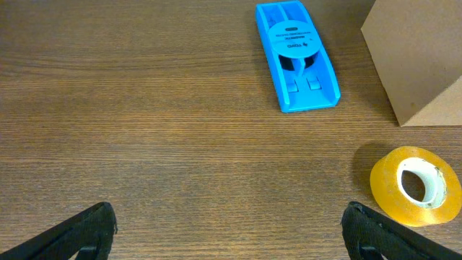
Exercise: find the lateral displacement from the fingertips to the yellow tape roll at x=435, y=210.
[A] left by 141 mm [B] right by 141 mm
B
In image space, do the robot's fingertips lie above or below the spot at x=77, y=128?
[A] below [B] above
A
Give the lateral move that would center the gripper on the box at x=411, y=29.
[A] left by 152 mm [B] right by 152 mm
B
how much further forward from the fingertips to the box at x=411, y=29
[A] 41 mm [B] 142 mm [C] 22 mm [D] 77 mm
B
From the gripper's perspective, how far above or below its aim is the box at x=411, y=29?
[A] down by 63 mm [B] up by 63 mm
B
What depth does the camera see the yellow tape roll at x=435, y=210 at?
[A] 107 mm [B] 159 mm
B
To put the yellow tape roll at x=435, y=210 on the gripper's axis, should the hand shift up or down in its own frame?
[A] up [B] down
B
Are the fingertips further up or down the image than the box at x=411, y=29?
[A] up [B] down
B
